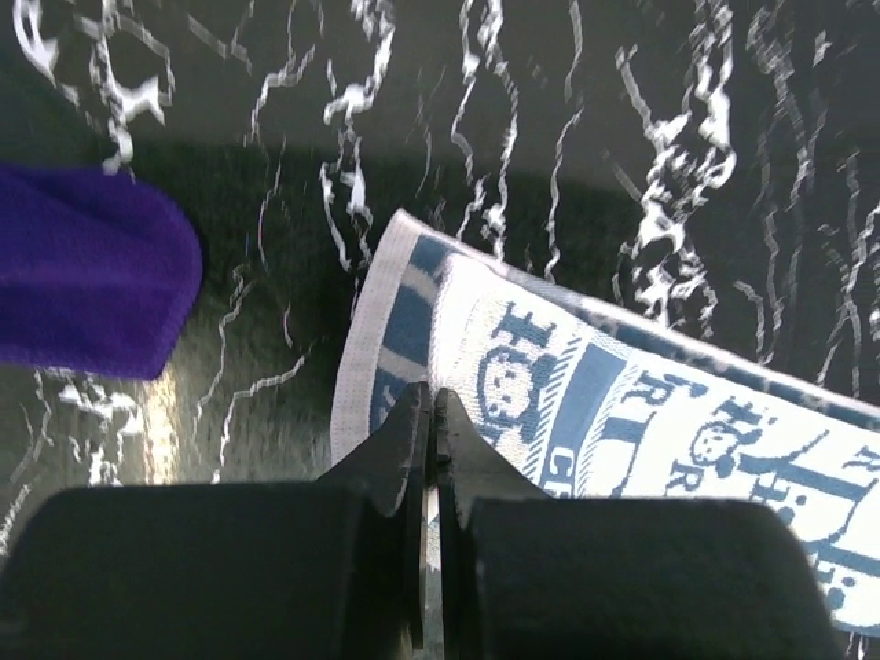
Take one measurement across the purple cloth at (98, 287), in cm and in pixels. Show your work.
Actual size: about 7.4 cm
Endpoints: (96, 373), (102, 172)
Size in pixels = sqrt((102 - 96)^2 + (373 - 172)^2) = 201 px
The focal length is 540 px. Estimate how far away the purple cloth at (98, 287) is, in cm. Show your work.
Distance from the camera = focal length * actual size / size in pixels = 540 * 7.4 / 201 = 19.9 cm
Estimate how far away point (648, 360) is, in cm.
26.8
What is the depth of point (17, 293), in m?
0.181
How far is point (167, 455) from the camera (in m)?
0.217
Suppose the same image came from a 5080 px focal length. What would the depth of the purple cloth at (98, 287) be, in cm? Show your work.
Distance from the camera = focal length * actual size / size in pixels = 5080 * 7.4 / 201 = 187.0 cm
